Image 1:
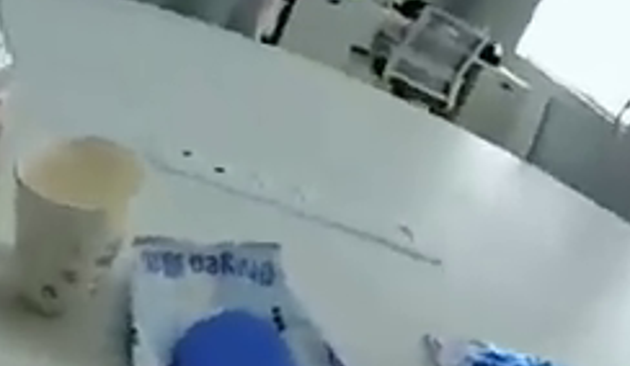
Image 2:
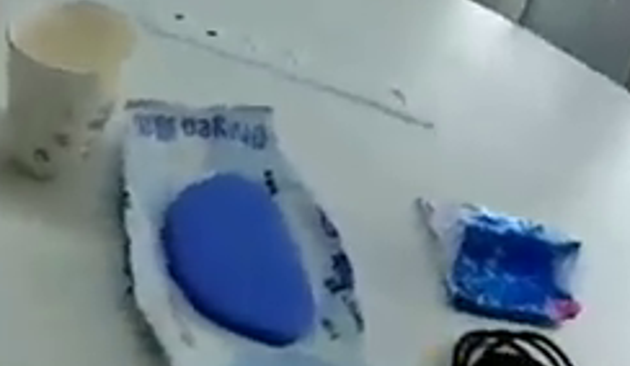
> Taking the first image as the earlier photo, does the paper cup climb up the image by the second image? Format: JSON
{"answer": "yes"}
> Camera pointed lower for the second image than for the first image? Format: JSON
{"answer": "yes"}
